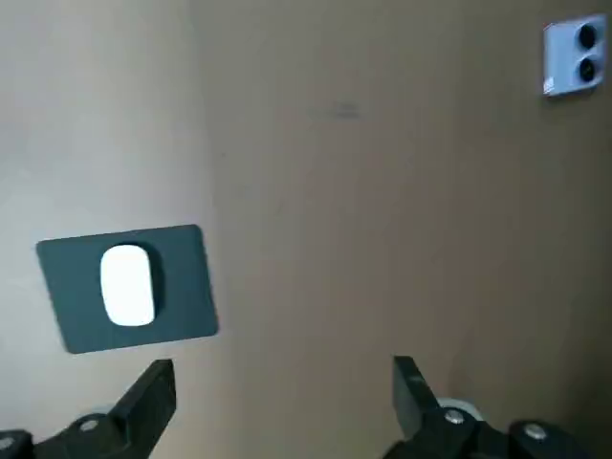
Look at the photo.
Which one is deeper in the image, the surface at 112,256 or the surface at 231,445? Reply in plain English. Answer: The surface at 231,445, by depth.
Is the surface at 146,52 nearer to the point the photo was taken from than the surface at 396,235? Answer: Yep.
the camera and the surface at 549,218 more than 770 millimeters apart? Answer: Nope.
Estimate the camera's range to the surface at 560,141. Answer in millimetres. Reply in plain English. Answer: The camera is 514 millimeters from the surface at 560,141.
